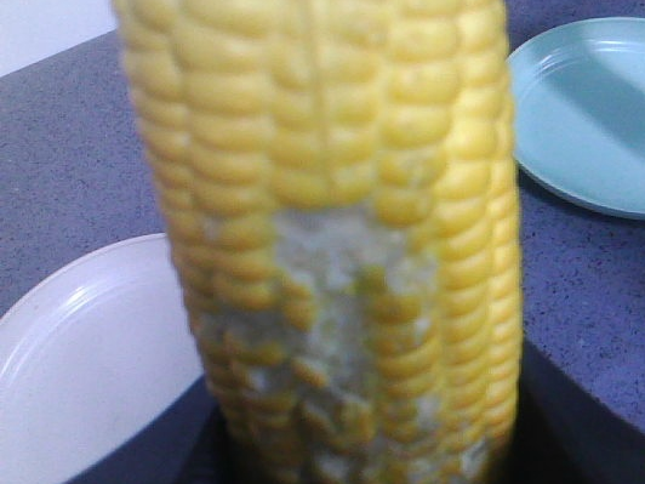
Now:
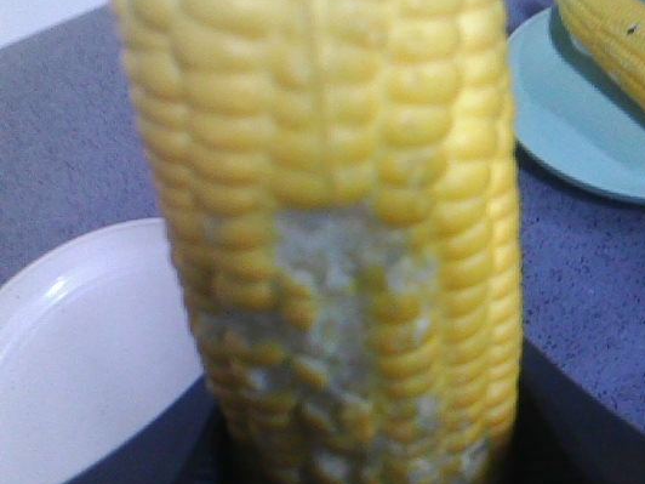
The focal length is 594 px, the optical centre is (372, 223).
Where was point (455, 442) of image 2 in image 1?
moved
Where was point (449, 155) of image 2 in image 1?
moved
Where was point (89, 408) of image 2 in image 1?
[103, 414]
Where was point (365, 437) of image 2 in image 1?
moved
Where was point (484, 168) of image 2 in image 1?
moved
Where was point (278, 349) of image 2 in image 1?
moved
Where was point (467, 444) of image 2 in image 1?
moved
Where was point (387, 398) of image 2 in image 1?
moved
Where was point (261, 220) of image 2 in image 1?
moved
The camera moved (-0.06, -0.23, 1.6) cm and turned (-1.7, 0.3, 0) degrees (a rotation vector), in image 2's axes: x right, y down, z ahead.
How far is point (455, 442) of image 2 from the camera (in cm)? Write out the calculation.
Match in image 1: it moved, so can't triangulate
Estimated depth ≈ 8.4 cm
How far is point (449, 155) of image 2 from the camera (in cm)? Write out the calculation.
Match in image 1: it moved, so can't triangulate
Estimated depth ≈ 7.0 cm
